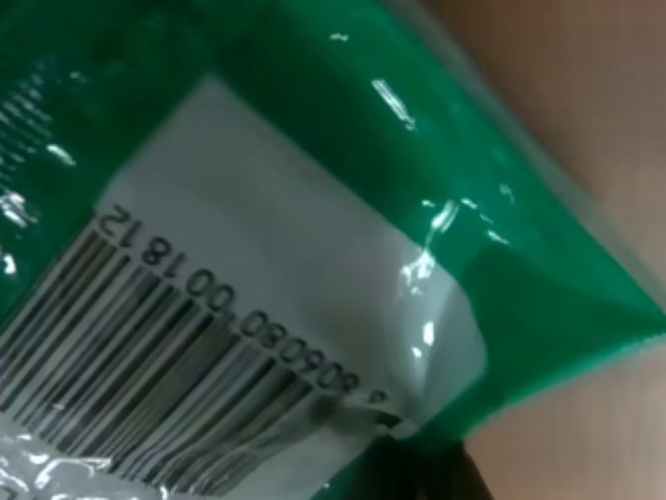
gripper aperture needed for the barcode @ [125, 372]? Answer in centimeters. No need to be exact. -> Approx. 4cm
